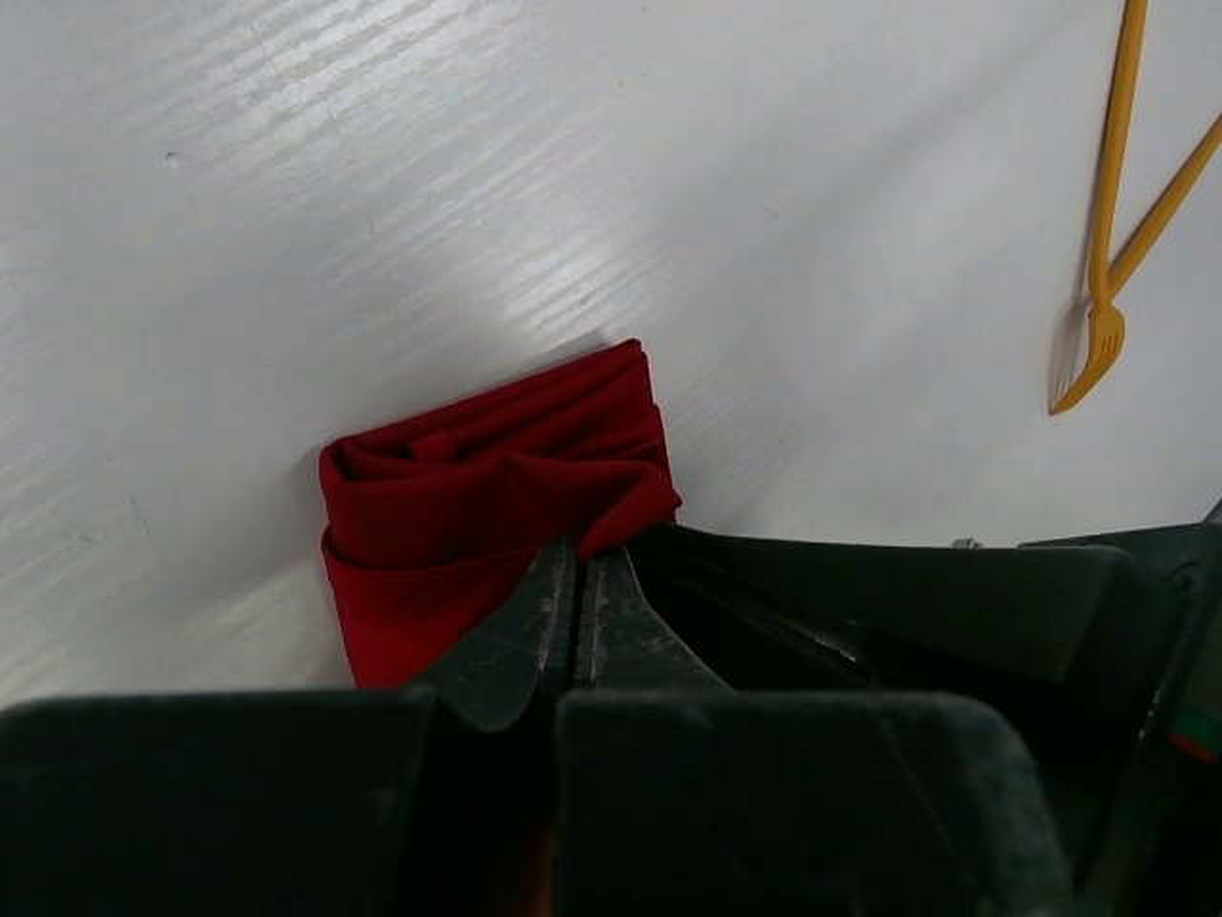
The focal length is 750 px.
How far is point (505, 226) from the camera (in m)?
0.159
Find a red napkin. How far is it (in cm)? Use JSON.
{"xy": [447, 497], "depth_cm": 15.0}
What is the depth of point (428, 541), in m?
0.153
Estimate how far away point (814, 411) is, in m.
0.233
